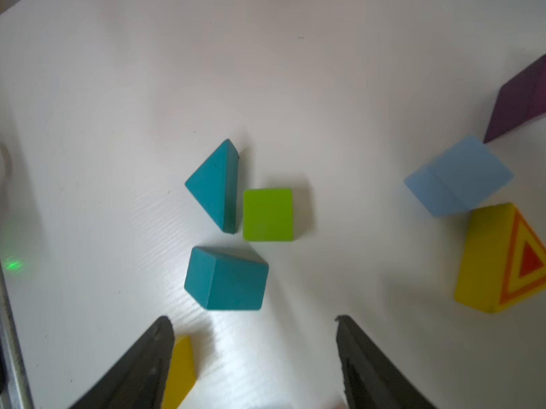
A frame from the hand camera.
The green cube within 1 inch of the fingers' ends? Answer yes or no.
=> No.
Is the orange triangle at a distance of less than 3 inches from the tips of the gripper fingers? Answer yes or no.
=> No.
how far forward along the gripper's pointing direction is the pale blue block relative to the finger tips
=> 2 inches.
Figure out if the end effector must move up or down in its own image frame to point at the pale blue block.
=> Up.
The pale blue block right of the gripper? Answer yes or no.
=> Yes.
